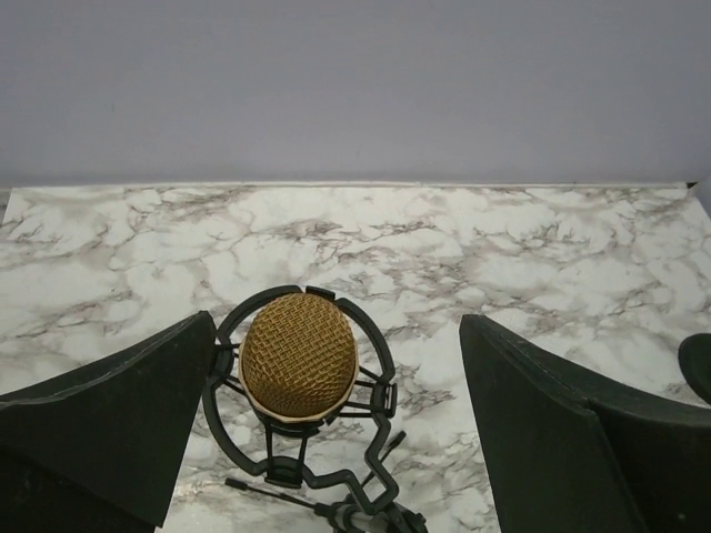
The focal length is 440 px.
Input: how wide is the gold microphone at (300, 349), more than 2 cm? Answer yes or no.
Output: Yes
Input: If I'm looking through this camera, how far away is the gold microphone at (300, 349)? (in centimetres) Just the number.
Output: 16.2
